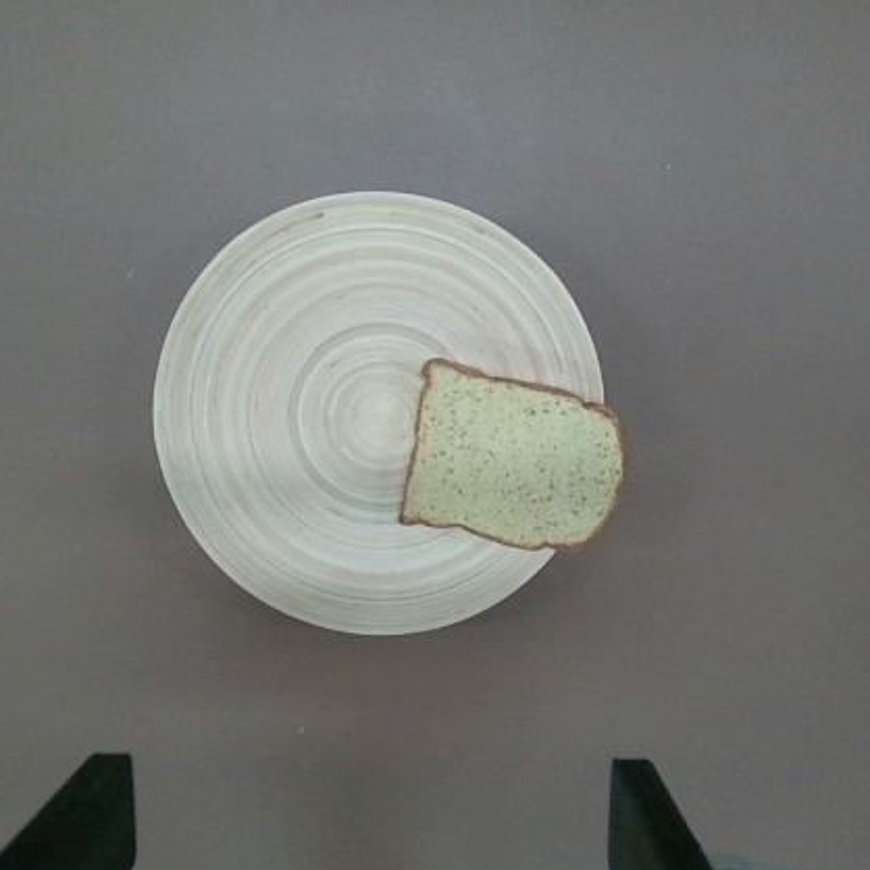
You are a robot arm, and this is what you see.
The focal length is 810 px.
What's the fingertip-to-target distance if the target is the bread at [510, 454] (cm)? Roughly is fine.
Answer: Approximately 39 centimeters
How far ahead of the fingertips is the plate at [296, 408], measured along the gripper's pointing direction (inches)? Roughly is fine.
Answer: Approximately 16 inches
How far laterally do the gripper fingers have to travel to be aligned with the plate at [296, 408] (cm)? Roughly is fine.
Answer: 8 centimeters to the left
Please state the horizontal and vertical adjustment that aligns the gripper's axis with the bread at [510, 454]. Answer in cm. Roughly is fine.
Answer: 7 centimeters to the right, then 4 centimeters up
